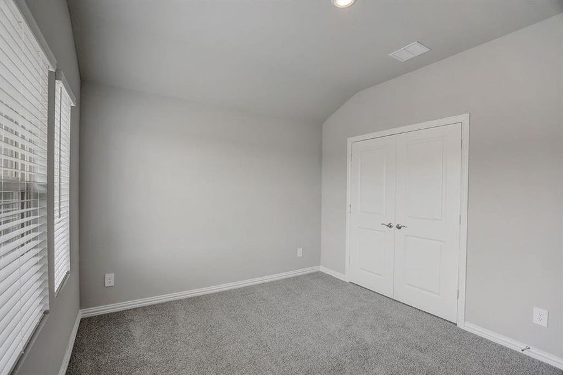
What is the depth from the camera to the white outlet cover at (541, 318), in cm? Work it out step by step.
Edge pixels: (540, 308), (540, 326)
Physical span across the view ≈ 13.9 cm
Span in the image = 326 - 308 = 18 px
Focal length ≈ 280 px
Distance = focal length · physical span / span in the image = 280 · 13.9 / 18 = 216.2 cm
